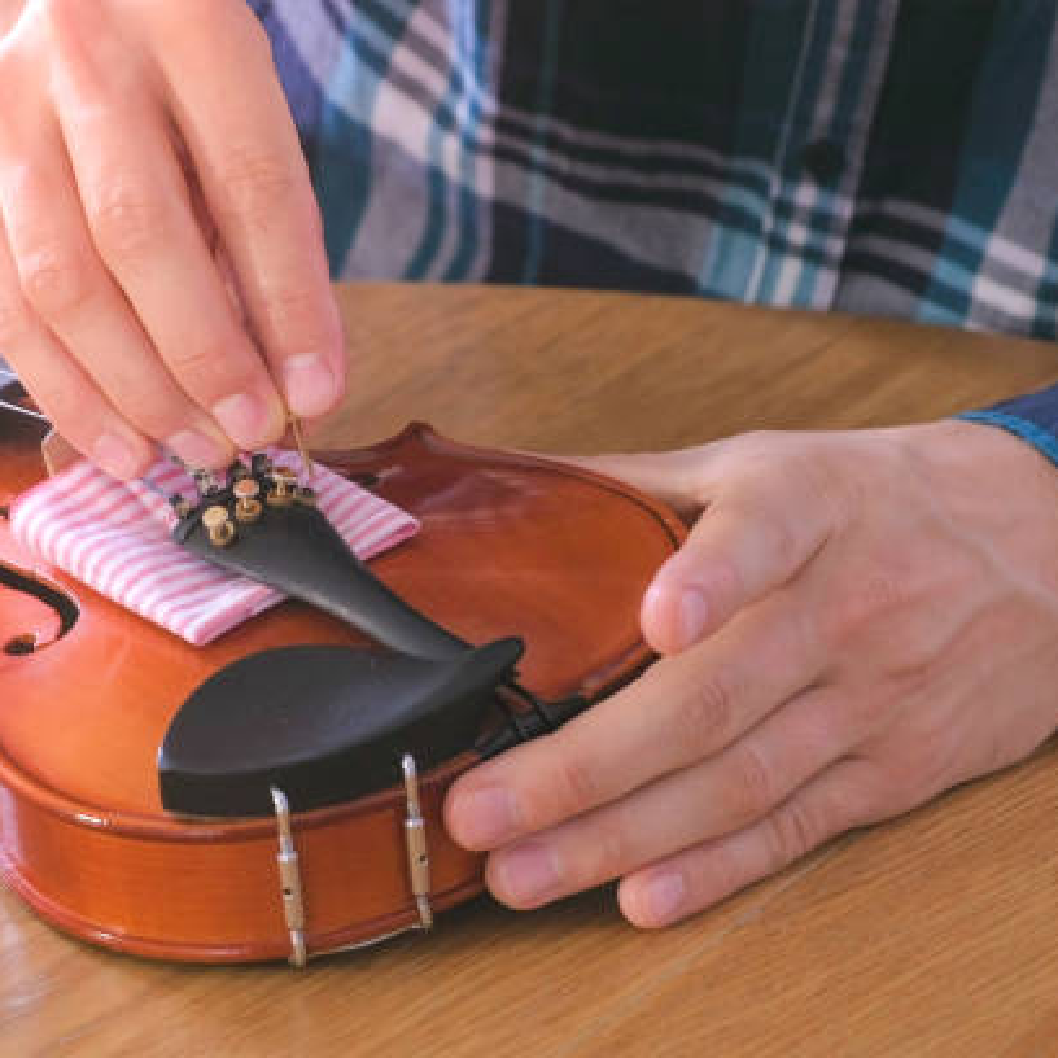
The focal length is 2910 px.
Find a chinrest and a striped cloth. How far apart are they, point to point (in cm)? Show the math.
Chinrest: at (322, 724), depth ≈ 70.3 cm
Striped cloth: at (162, 566), depth ≈ 80.2 cm
Offset in the image plane ≈ 5.8 cm
Depth offset = 80.2 - 70.3 = 9.9 cm
Straight-line distance = √(offset in the image plane² + depth offset²) = √(5.8² + 9.9²) = 11.5 cm
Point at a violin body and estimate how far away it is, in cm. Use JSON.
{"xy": [102, 688], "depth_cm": 75.7}
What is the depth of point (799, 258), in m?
1.060
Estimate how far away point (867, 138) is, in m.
1.038
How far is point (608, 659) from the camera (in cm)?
75.6
